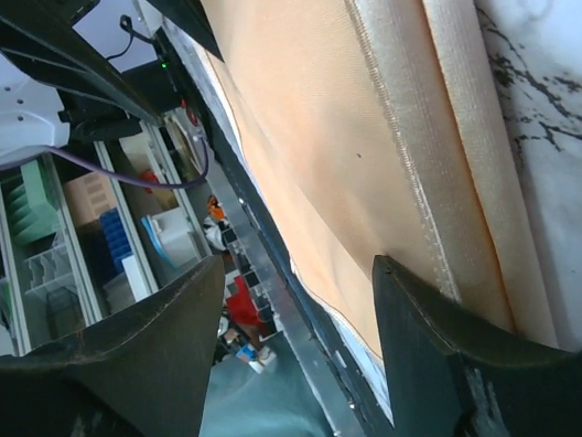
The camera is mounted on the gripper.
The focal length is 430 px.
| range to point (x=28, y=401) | 5.1 centimeters |
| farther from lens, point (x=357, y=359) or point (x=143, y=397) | point (x=357, y=359) |
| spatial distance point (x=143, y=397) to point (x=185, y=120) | 59.4 centimeters |
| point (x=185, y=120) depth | 63.5 centimeters |
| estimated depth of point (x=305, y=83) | 13.5 centimeters |
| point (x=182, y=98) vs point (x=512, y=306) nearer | point (x=512, y=306) |
